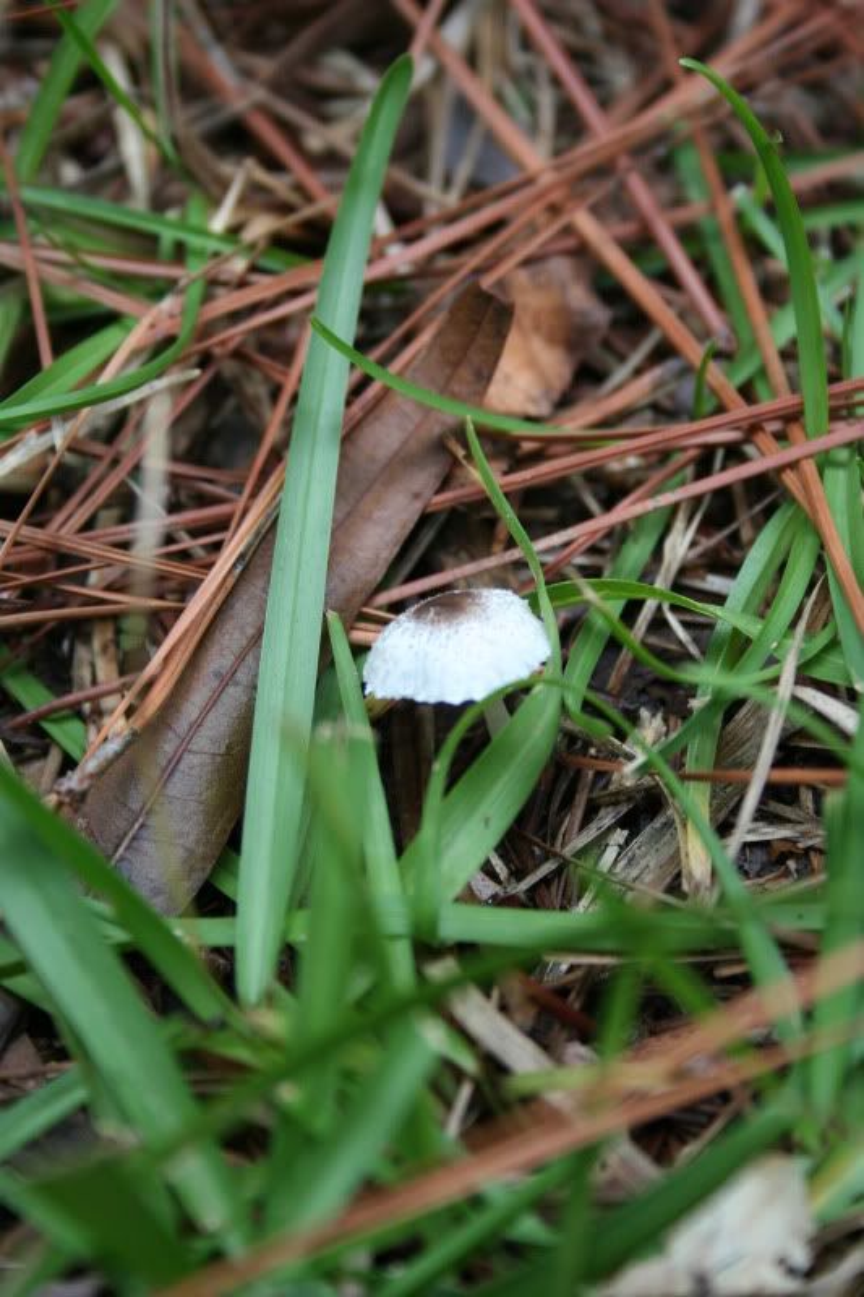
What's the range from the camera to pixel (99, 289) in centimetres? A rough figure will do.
22 centimetres

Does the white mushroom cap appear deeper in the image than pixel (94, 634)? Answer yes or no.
no

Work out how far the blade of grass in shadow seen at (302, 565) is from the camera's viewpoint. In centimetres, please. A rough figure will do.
19 centimetres

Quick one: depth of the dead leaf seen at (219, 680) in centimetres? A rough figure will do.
19 centimetres

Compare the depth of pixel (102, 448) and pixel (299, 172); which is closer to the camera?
pixel (102, 448)

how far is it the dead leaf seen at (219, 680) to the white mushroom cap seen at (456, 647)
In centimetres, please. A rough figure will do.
3 centimetres

